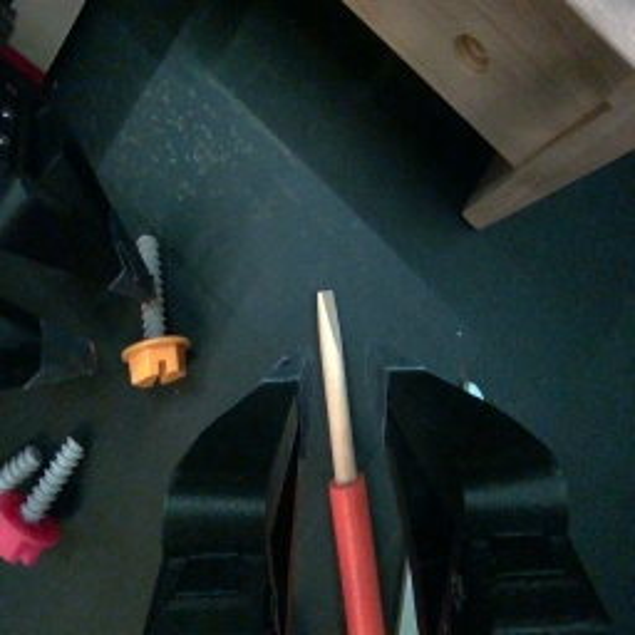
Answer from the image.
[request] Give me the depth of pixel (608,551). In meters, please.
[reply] I'd estimate 0.192 meters.
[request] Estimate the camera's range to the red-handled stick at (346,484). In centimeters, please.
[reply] About 18.3 centimeters from the camera.
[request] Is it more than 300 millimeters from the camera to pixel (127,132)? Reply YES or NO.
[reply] NO
